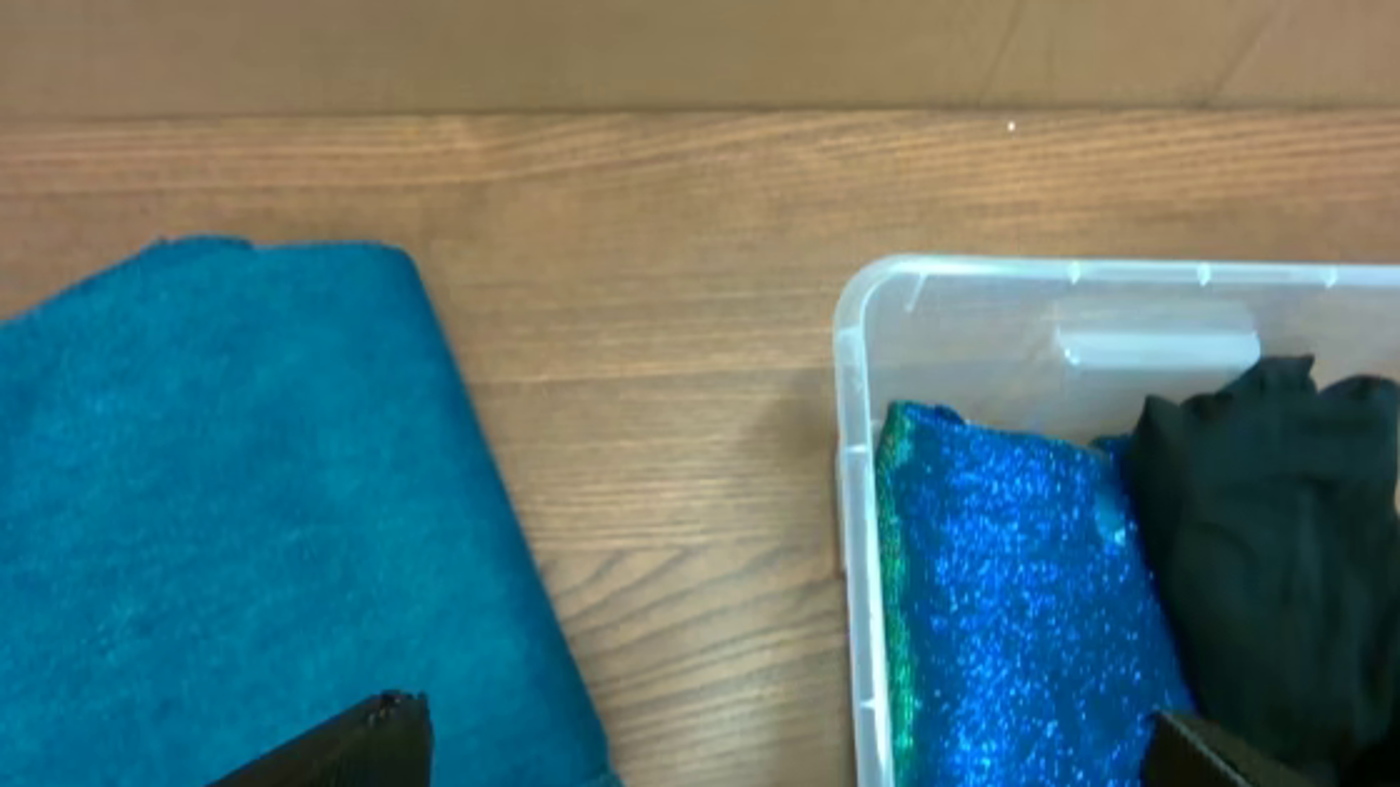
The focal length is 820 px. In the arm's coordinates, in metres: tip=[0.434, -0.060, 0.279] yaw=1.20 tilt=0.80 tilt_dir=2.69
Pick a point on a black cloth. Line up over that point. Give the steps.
Black cloth: pixel (1333, 663)
Going straight down, the gripper lands at: (721, 737)
Error right in the image ≈ 0.234 m
Error up in the image ≈ 0.030 m
Image right, in the arm's axes = (cos(yaw), sin(yaw)) = (cos(1.20), sin(1.20)) = (0.362, 0.932)
Image up, in the arm's axes = (-sin(yaw), cos(yaw)) = (-0.932, 0.362)
Move = error right × image right + error up × image up = 0.234 × (0.362, 0.932) + 0.030 × (-0.932, 0.362) = (0.057, 0.229) m
Target = tip + move = (0.434, -0.060) + (0.057, 0.229) = (0.491, 0.169) m
Length of the move = √(0.057² + 0.229²) = 0.236 m
Already lined up (within 0.02 m)? 0.236 ≥ 0.02, so no
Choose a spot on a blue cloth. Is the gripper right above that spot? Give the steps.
Blue cloth: pixel (256, 558)
Going straight down, the gripper lands at: (721, 737)
Error right in the image ≈ -0.188 m
Error up in the image ≈ 0.063 m
Image right, in the arm's axes = (cos(yaw), sin(yaw)) = (cos(1.20), sin(1.20)) = (0.362, 0.932)
Image up, in the arm's axes = (-sin(yaw), cos(yaw)) = (-0.932, 0.362)
Move = error right × image right + error up × image up = -0.188 × (0.362, 0.932) + 0.063 × (-0.932, 0.362) = (-0.127, -0.152) m
Target = tip + move = (0.434, -0.060) + (-0.127, -0.152) = (0.307, -0.212) m
Length of the move = √((-0.127)² + (-0.152)²) = 0.198 m
Lined up (within 0.02 m)? 0.198 ≥ 0.02, so no
